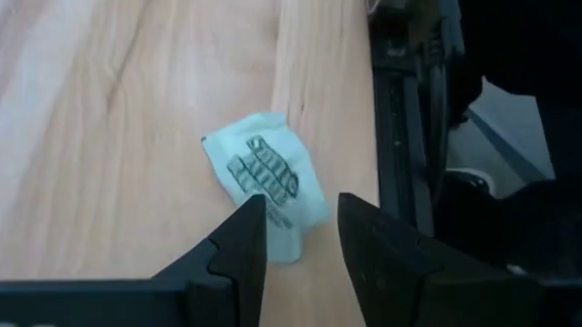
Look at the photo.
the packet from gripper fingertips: 1.2 cm
